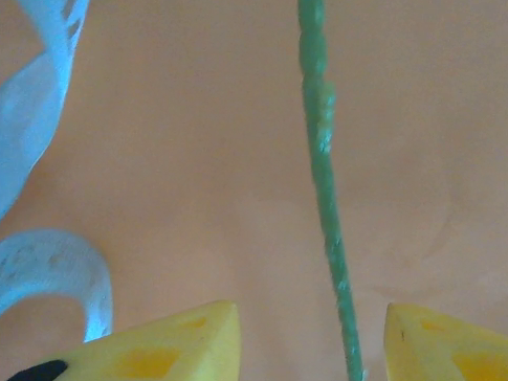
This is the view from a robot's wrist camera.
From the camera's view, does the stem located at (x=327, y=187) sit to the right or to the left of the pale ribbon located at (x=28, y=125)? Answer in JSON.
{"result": "right"}
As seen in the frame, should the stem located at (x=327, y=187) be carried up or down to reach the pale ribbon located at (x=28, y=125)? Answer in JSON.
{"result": "up"}
